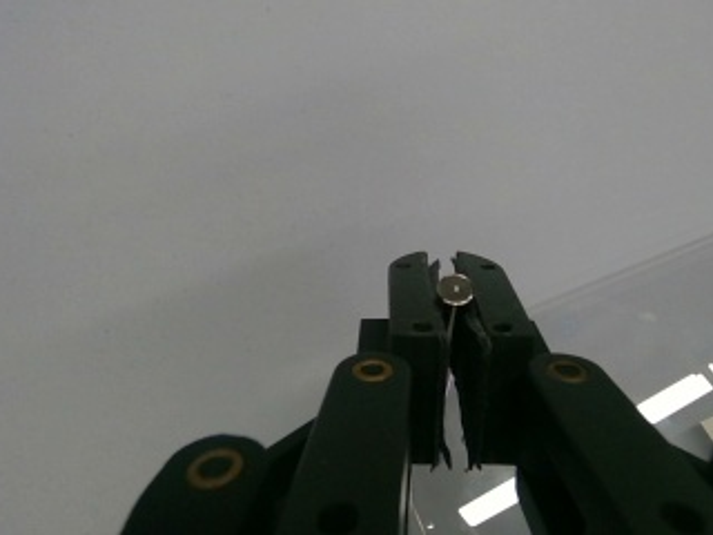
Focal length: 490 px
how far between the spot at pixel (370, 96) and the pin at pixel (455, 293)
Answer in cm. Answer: roughly 11.8 centimeters
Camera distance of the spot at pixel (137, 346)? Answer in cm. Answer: I'd estimate 14.4 centimeters.
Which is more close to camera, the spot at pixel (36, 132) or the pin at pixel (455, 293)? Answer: Should be the pin at pixel (455, 293).
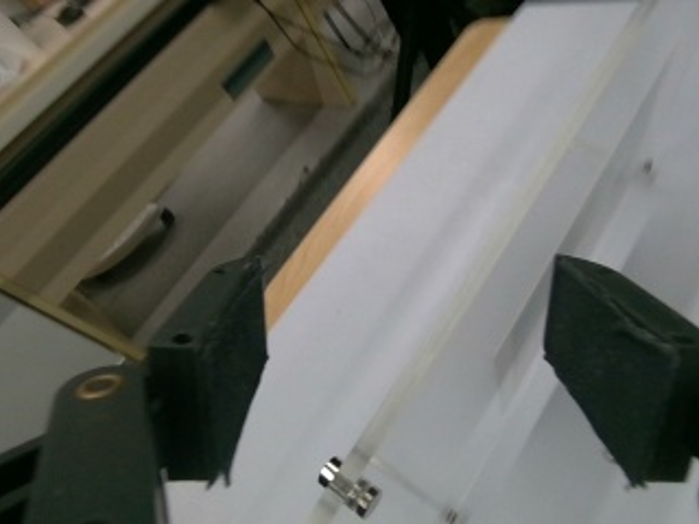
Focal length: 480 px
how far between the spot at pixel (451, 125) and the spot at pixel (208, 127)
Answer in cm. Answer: roughly 111.4 centimeters
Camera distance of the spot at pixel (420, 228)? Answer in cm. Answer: I'd estimate 45.7 centimeters.
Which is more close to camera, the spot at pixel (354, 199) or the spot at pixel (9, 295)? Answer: Should be the spot at pixel (354, 199).
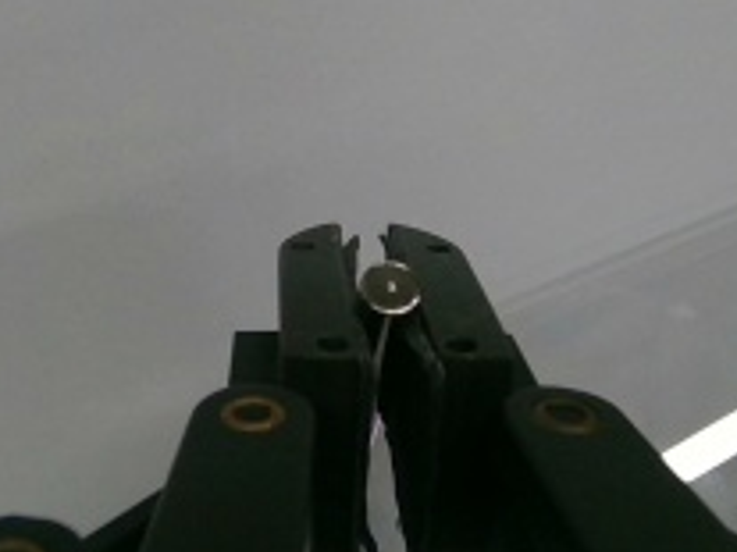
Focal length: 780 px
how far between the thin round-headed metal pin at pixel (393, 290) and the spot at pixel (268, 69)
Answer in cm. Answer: roughly 8.9 centimeters
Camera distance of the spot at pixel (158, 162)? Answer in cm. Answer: I'd estimate 15.1 centimeters.
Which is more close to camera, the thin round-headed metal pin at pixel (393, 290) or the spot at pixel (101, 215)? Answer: Should be the thin round-headed metal pin at pixel (393, 290).
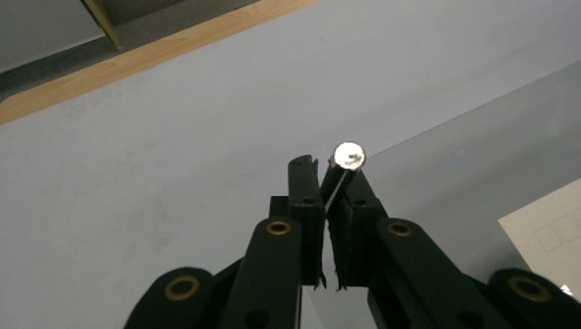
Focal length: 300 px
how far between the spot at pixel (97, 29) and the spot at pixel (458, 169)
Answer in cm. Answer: roughly 138.9 centimeters
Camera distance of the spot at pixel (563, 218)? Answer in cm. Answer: I'd estimate 21.2 centimeters.
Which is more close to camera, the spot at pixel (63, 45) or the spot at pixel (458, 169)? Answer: Should be the spot at pixel (458, 169).
